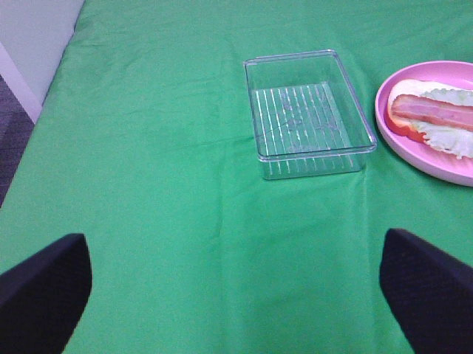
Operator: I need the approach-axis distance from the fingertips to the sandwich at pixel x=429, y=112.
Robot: Still 33.5 cm.
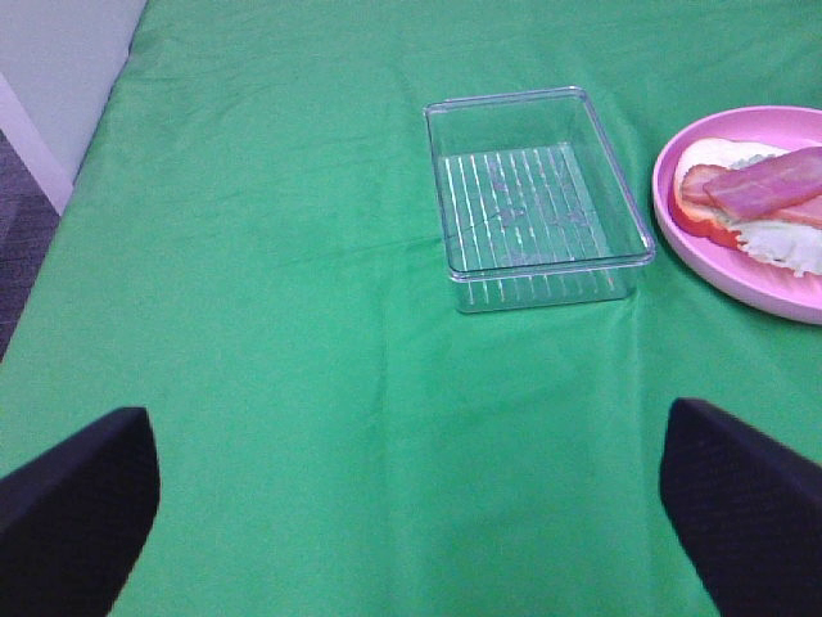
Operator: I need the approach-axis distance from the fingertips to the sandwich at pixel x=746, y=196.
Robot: Still 33.5 cm.
